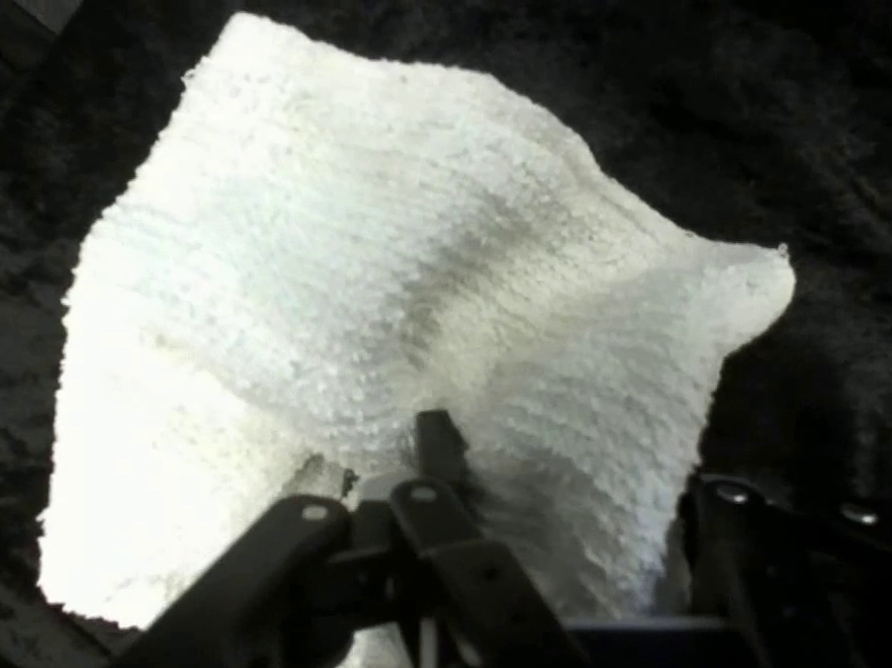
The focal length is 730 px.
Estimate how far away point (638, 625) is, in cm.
9.7
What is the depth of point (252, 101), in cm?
15.2
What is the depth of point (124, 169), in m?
0.18
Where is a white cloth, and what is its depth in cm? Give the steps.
Location: (321, 247)
Edge pixels: (69, 290), (697, 448)
Size in the image = √((697 - 69)² + (448 - 290)²) = 648 px
Physical size ≈ 13.0 cm
Distance from the camera = focal length · physical size / size in the image = 730 · 13.0 / 648 = 14.6 cm
